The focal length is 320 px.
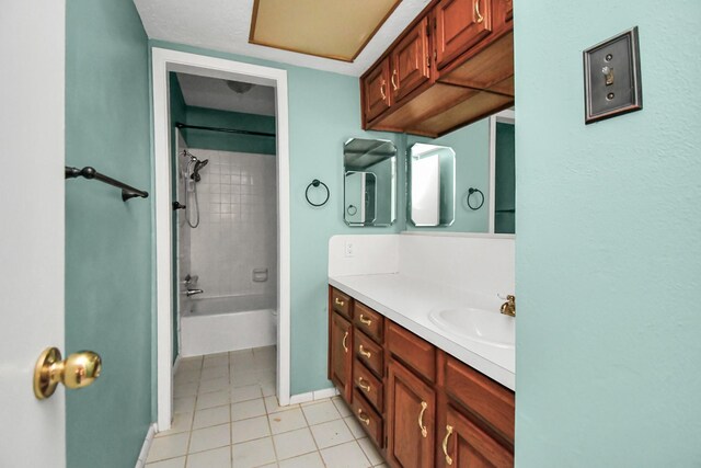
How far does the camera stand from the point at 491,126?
159 centimetres

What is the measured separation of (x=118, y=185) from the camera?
106 cm

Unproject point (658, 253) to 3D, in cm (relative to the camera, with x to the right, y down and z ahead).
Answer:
(40, 3, 41)

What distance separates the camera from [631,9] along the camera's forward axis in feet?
1.44

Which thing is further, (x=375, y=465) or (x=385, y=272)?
(x=385, y=272)

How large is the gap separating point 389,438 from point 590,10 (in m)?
1.55

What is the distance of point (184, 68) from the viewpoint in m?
1.88

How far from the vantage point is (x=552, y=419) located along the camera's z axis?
1.81 ft

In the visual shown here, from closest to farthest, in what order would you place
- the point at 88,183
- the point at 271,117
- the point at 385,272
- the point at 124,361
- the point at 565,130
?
the point at 565,130
the point at 88,183
the point at 124,361
the point at 385,272
the point at 271,117

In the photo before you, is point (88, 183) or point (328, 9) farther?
point (328, 9)

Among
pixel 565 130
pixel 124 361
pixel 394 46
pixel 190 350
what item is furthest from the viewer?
pixel 190 350

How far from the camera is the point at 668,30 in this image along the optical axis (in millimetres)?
403

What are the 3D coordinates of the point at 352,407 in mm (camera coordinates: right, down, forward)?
(10, 1003, 1829)

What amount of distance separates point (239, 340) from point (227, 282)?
82 centimetres

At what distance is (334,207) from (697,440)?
6.23ft

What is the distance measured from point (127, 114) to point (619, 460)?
74.0 inches

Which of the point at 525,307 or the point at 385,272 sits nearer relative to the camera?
the point at 525,307

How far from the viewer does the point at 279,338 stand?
2.07 metres

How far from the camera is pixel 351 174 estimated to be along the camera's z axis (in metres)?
2.21

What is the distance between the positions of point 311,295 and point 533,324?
1.66 metres

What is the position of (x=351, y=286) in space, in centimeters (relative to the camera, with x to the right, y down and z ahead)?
(0, 30, 181)

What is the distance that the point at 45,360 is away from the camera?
42cm

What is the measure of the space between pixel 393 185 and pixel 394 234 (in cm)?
35
